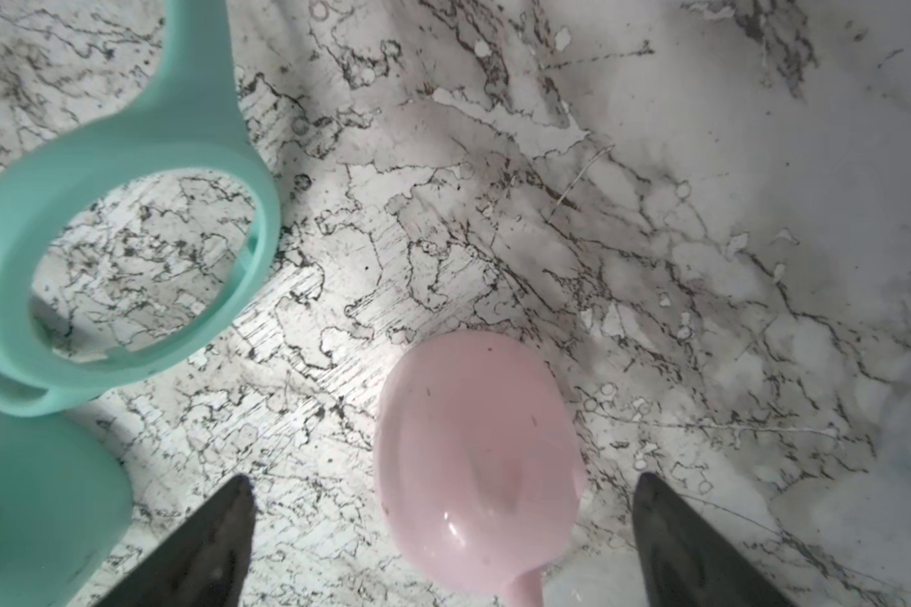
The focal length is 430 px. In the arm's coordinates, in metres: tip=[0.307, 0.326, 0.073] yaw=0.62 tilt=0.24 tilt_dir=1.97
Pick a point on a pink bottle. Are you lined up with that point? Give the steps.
Pink bottle: pixel (480, 468)
Spot straight below the gripper: (445, 464)
Gap right in the picture ≈ 0.009 m
Gap up in the picture ≈ -0.001 m
Picture right, in the arm's axes = (cos(yaw), sin(yaw)) = (cos(0.62), sin(0.62)) = (0.814, 0.581)
Picture up, in the arm's axes = (-sin(yaw), cos(yaw)) = (-0.581, 0.814)
Move = gap right * picture right + gap up * picture up = 0.009 * (0.814, 0.581) + (-0.001) * (-0.581, 0.814) = (0.008, 0.004) m
Goal = tip + move = (0.307, 0.326) + (0.008, 0.004) = (0.315, 0.330) m
Length of the move = sqrt(0.008^2 + 0.004^2) = 0.009 m
Lined up (within 0.02 m)? 0.009 < 0.02, so yes
